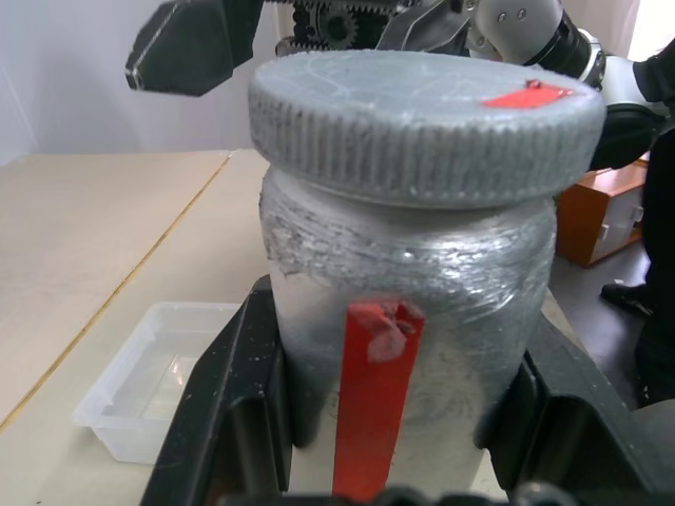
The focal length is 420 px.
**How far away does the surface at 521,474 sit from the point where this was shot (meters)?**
0.068 m

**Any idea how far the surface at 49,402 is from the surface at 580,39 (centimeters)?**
42.1 cm

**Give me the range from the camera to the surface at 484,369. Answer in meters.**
0.060 m

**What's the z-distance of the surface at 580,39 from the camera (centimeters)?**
26.2 cm

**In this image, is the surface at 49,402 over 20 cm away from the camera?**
yes

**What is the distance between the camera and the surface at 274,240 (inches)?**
2.4 in

